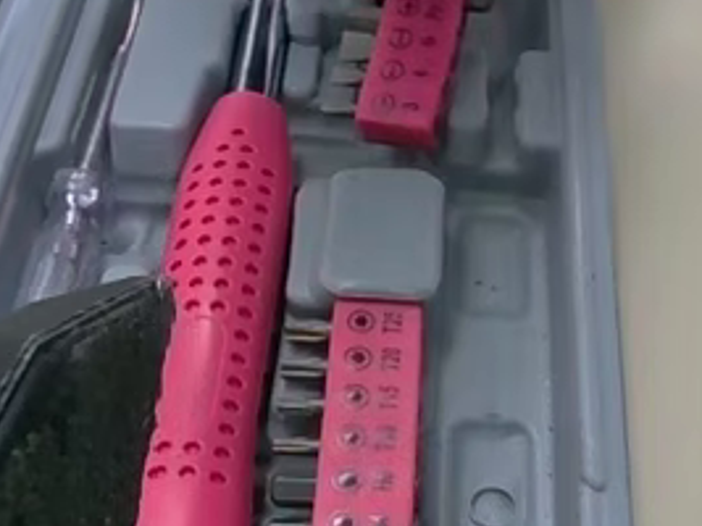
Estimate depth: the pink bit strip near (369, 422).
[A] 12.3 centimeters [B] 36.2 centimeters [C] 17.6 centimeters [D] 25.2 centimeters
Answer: C
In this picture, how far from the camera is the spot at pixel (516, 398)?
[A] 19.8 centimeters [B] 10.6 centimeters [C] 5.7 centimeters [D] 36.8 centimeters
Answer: A
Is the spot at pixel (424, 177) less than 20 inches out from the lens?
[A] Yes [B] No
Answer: A
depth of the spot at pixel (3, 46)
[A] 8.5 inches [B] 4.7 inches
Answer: A
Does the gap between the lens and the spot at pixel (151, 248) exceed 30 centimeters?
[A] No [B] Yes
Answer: A
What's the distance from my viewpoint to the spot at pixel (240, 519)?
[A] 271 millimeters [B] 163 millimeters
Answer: B
